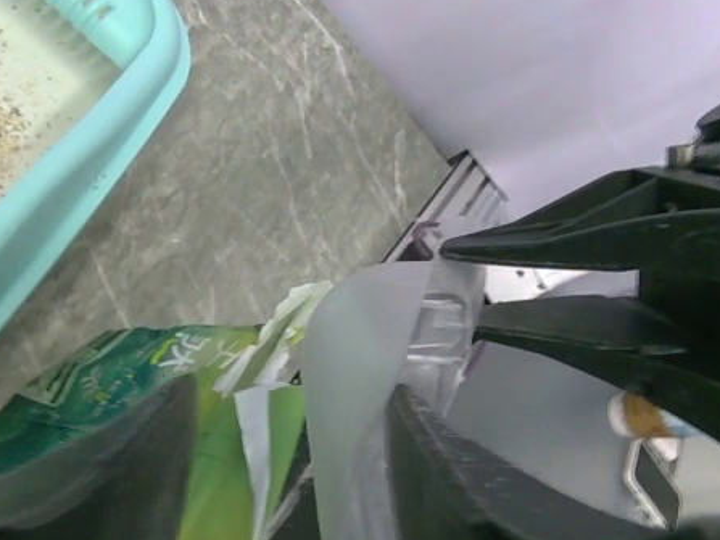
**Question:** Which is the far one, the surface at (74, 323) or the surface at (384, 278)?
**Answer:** surface at (74, 323)

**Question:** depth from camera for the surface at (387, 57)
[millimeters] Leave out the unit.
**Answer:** 845

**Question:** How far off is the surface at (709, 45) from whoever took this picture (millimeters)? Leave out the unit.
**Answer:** 678

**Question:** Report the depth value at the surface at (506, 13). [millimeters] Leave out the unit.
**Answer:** 750

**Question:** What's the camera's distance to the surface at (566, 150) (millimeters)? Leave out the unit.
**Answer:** 821

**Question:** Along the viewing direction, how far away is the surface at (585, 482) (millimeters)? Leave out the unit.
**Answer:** 829

